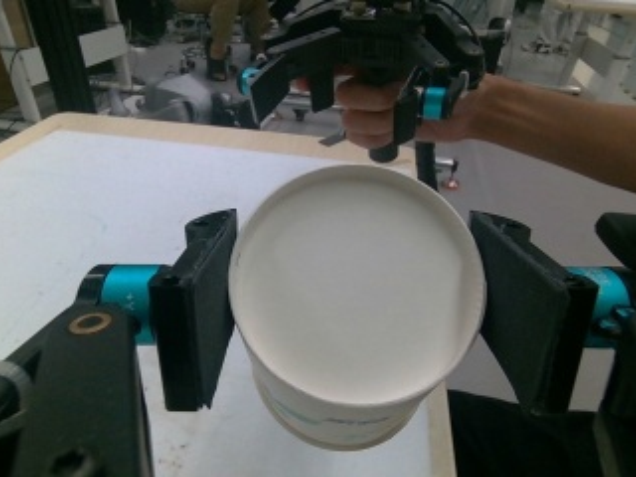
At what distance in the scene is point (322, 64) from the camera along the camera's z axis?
10.70 inches

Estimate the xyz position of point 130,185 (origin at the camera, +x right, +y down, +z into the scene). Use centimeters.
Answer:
(-21.8, -6.1, 49.8)

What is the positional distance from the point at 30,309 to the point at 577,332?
0.373 meters

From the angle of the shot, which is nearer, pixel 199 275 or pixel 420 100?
pixel 199 275

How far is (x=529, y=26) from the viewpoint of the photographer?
141.03 inches

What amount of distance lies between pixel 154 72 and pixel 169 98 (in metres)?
1.055

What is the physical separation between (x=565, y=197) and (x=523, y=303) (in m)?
2.089

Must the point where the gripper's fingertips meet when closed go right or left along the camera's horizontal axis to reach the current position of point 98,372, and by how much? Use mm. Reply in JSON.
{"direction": "left", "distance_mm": 37}

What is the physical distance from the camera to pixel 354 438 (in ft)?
0.311

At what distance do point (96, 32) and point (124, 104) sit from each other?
0.353 metres

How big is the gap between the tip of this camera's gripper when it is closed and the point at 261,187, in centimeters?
41.2

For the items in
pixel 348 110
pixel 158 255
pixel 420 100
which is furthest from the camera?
pixel 158 255

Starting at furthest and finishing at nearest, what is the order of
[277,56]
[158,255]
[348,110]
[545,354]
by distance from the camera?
[158,255] → [348,110] → [277,56] → [545,354]

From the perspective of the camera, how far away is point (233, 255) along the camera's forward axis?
0.275 feet

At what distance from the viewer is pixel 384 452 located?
0.843ft

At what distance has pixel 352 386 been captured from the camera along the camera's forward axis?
7.7 centimetres

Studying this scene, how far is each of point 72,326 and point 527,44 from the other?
13.508 ft

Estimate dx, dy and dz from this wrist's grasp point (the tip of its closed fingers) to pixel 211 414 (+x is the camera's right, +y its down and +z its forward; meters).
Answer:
(-0.075, 0.103, 0.155)

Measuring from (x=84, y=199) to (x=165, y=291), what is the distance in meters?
0.457

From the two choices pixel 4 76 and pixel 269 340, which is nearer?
pixel 269 340

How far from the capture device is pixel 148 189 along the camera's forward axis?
492mm

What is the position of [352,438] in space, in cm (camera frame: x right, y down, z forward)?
(0.8, 4.4, 9.5)

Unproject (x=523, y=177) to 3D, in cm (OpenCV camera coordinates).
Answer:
(96.0, -28.3, 201.5)

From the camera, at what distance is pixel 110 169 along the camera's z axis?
0.526 meters

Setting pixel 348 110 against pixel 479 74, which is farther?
pixel 348 110

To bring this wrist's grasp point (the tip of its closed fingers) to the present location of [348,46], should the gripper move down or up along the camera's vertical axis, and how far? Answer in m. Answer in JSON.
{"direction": "up", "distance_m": 0.128}

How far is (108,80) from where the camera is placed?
2.507 metres
